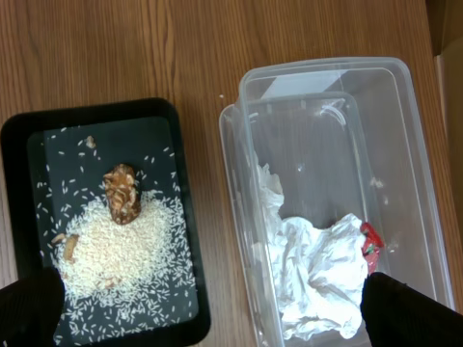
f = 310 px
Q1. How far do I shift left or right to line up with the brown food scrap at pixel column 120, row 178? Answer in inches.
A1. 4.2 to the left

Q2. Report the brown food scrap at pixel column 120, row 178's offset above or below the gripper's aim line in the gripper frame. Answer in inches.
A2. 3.5 down

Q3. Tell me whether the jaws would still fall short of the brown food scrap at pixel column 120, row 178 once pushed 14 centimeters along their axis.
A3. Yes.

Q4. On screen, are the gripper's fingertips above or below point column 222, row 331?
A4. Above.

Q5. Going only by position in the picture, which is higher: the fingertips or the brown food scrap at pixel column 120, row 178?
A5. The brown food scrap at pixel column 120, row 178.

